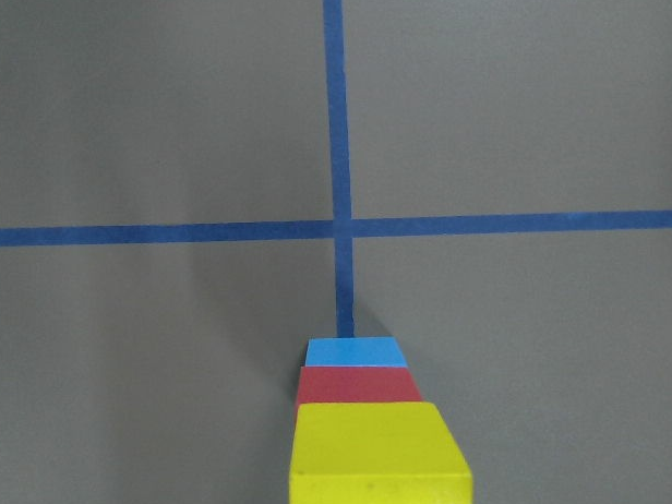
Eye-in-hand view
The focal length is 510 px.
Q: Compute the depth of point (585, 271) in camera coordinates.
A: 28.2 cm.
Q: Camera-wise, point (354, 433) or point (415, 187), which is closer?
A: Point (354, 433).
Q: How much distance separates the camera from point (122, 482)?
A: 29.2 cm.
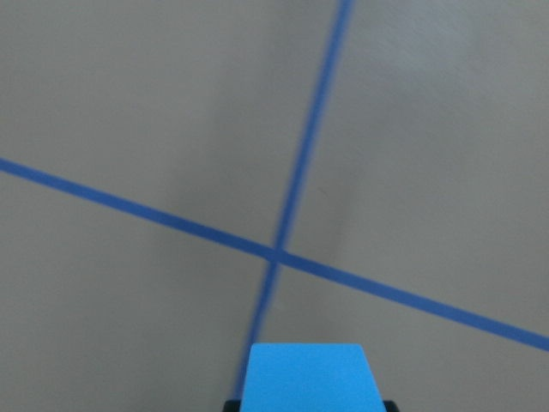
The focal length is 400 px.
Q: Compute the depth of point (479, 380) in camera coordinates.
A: 29.4 cm.
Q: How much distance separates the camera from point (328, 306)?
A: 30.1 cm.
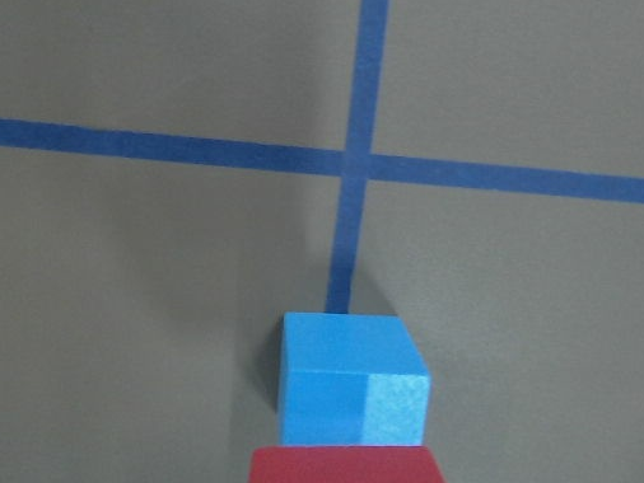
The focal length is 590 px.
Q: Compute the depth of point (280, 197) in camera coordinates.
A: 22.7 cm.
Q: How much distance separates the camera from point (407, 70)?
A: 21.8 cm.
